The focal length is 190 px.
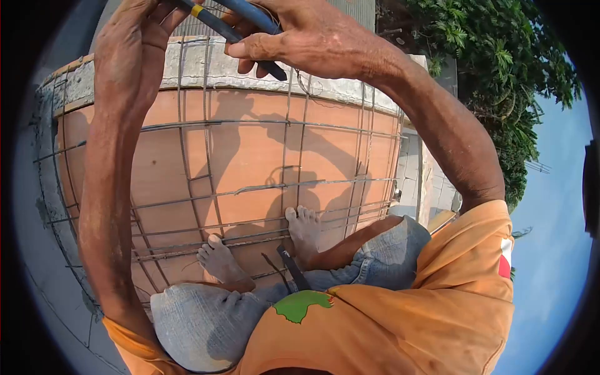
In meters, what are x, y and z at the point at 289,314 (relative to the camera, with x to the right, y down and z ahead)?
(-0.021, 0.153, 0.195)

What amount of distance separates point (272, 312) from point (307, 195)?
37.3 cm

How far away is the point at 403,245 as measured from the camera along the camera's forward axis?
0.713 ft

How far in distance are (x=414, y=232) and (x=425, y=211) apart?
964 mm

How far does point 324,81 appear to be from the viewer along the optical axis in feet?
1.428

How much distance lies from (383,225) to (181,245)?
1.502 feet

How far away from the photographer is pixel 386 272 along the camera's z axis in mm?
220

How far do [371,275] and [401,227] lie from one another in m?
0.080

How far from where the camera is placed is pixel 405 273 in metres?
0.205

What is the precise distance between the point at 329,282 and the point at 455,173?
26.9 cm

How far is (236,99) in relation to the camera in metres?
0.368

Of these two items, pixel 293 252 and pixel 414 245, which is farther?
pixel 293 252

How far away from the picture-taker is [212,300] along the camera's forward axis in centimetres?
15.7

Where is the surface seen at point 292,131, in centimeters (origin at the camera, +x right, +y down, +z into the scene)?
(-3.4, -13.6, 44.9)

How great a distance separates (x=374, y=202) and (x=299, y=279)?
0.445 metres

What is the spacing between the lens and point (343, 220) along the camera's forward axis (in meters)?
0.664

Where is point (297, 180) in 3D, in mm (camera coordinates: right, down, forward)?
(-24, -20, 509)

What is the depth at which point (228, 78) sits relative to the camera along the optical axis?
322mm

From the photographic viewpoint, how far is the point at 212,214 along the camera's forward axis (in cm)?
42.0
